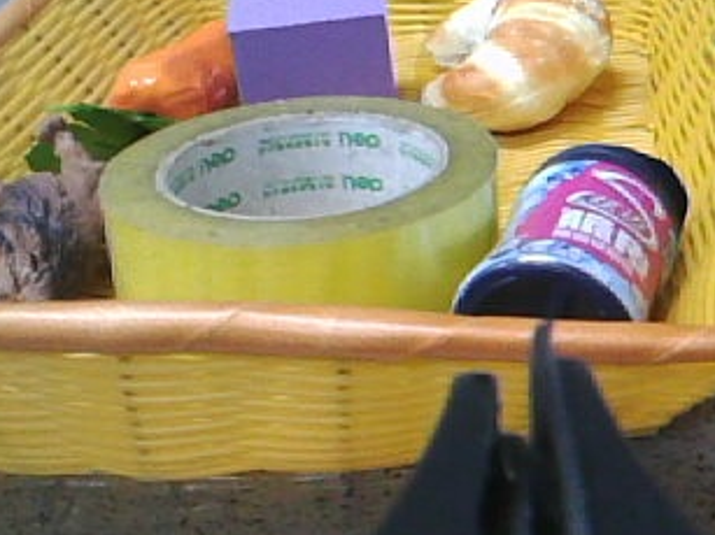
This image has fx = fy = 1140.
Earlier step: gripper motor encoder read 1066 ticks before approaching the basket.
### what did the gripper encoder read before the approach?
It read 1066 ticks.

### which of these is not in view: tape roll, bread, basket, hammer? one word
hammer

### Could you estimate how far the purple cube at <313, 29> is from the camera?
435 millimeters

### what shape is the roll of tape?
It's a round ring with a hollow center.

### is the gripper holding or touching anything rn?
nothing in its grip

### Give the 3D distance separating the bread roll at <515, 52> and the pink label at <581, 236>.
183 millimeters

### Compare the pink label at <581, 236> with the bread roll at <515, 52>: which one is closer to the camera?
The pink label

